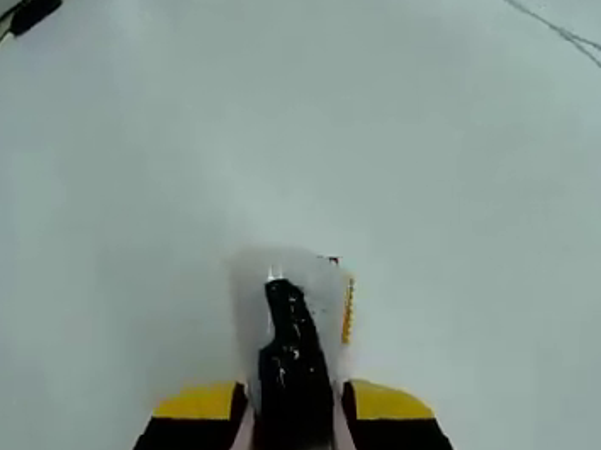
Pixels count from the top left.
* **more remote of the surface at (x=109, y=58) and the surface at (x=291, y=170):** The surface at (x=109, y=58)
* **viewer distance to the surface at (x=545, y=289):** 14.6 cm
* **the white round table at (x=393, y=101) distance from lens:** 20.7 cm
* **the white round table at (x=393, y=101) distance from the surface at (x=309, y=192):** 8.3 cm
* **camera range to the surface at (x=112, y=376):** 15.0 cm
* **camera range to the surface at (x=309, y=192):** 18.4 cm
